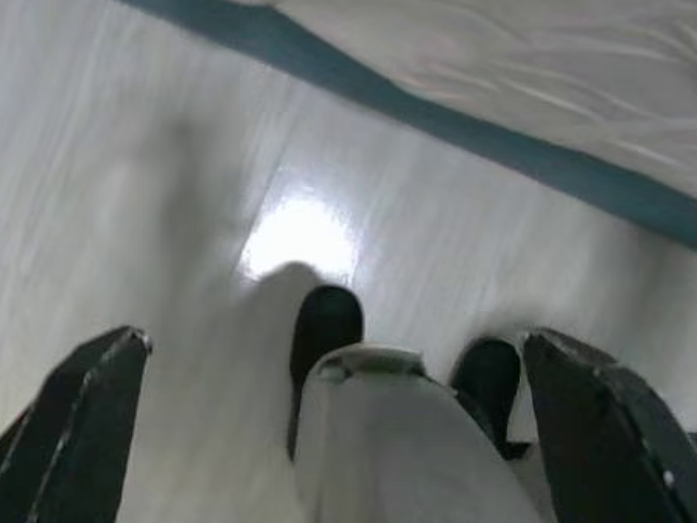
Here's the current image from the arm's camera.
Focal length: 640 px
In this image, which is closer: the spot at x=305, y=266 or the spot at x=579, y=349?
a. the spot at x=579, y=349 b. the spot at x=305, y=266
a
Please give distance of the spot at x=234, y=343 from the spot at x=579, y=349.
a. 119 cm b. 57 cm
b
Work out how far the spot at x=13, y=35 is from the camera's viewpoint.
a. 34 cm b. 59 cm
b
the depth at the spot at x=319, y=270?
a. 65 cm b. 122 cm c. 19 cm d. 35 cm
a
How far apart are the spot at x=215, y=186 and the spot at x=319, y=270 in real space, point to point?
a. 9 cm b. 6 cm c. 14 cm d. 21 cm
c
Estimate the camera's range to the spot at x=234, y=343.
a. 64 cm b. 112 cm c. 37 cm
a
